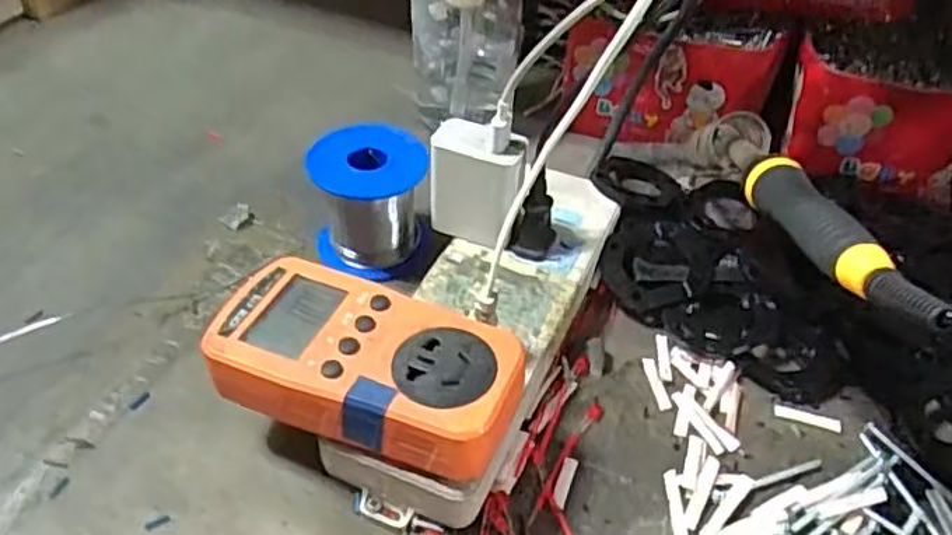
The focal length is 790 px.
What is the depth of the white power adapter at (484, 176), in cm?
41.3
